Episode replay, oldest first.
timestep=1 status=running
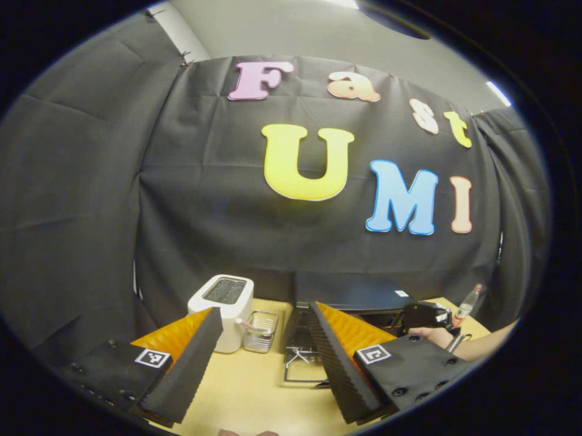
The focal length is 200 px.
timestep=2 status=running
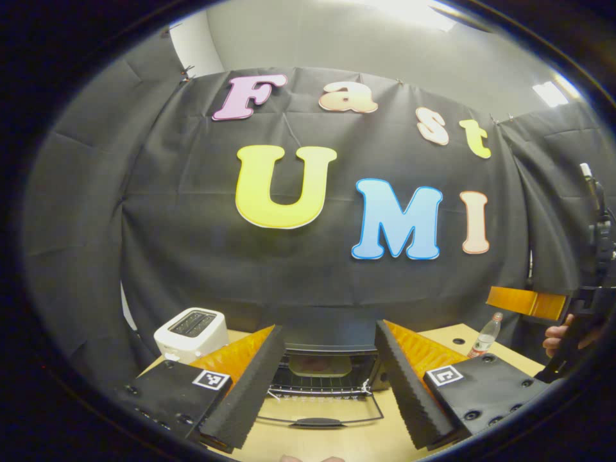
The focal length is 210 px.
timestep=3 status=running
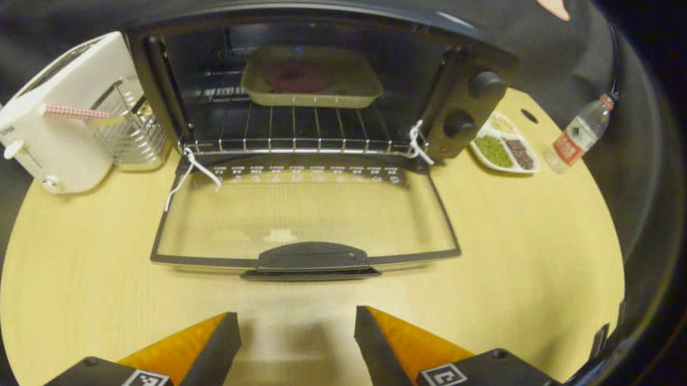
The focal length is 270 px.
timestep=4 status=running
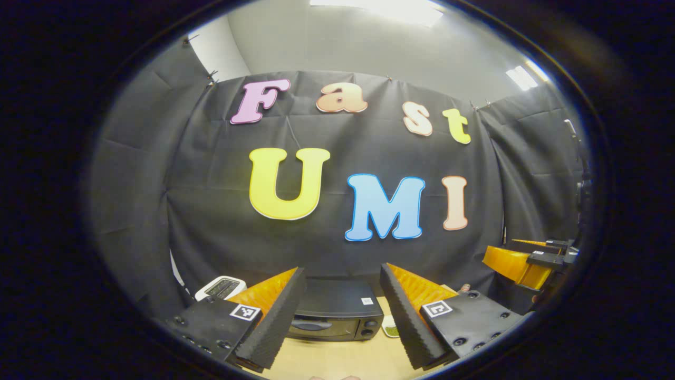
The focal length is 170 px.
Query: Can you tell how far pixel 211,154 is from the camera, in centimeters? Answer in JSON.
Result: {"value_cm": 65.4}
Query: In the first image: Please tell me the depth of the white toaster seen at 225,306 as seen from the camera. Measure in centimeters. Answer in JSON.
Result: {"value_cm": 37.5}
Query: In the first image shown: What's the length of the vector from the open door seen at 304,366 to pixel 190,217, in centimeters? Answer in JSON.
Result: {"value_cm": 68.8}
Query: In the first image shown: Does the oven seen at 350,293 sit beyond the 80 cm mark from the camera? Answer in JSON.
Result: {"value": false}
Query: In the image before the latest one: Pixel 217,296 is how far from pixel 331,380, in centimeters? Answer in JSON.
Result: {"value_cm": 13.7}
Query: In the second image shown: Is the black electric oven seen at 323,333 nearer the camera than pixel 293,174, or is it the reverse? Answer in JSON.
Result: {"value": "black electric oven seen at 323,333"}
